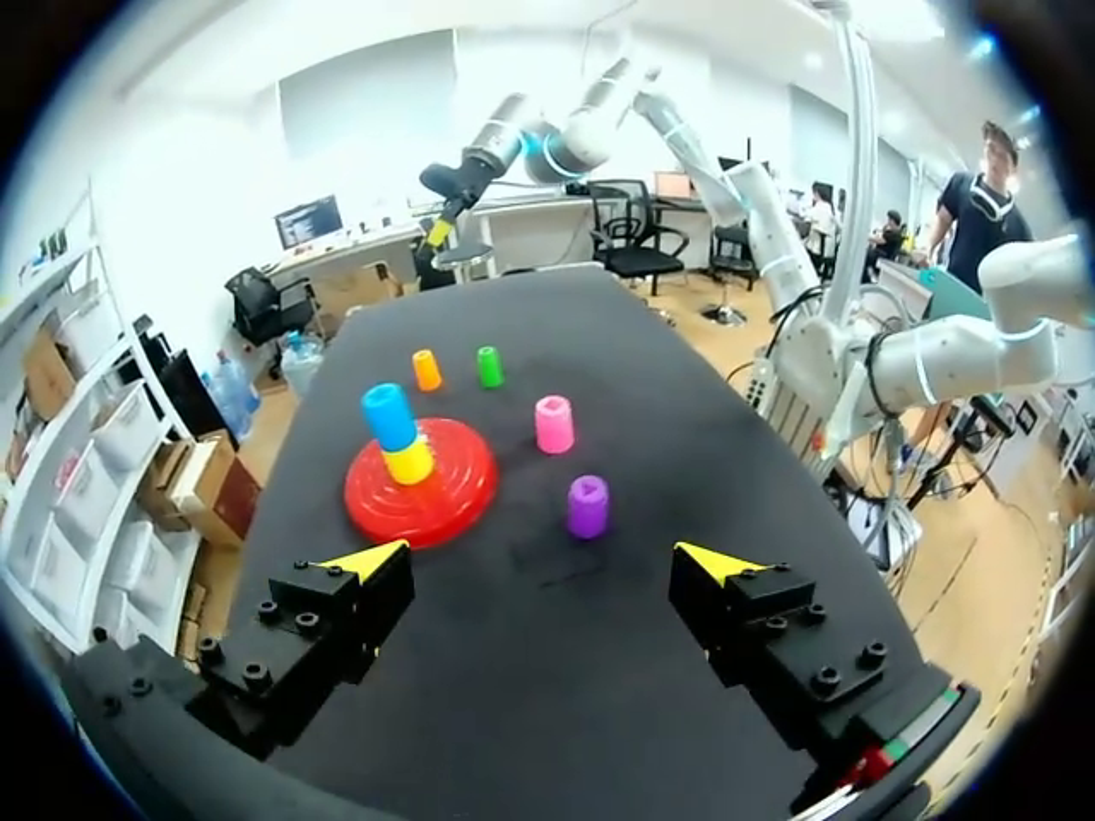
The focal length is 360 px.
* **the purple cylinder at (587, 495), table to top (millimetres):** 51
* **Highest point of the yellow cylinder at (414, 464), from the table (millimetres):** 60
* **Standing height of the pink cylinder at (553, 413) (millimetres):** 50
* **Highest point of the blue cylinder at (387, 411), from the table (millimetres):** 124
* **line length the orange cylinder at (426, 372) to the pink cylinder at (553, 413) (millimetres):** 248
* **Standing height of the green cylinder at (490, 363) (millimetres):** 49
